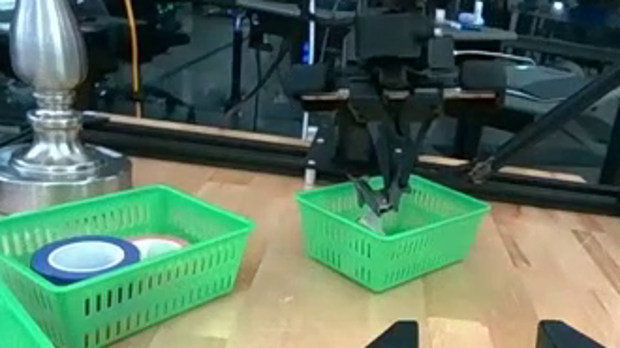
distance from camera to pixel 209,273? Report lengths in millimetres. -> 458
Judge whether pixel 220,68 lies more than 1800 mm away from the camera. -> yes
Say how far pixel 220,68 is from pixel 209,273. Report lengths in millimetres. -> 2867
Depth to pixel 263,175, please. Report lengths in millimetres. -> 756
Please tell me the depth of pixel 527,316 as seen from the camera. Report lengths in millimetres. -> 478
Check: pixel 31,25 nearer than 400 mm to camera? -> no
